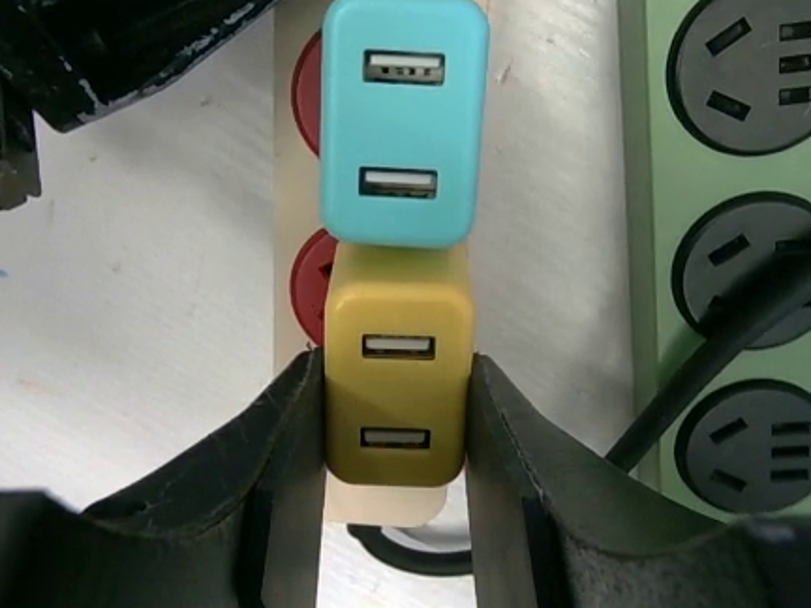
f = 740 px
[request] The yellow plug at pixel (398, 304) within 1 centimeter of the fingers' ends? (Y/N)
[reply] N
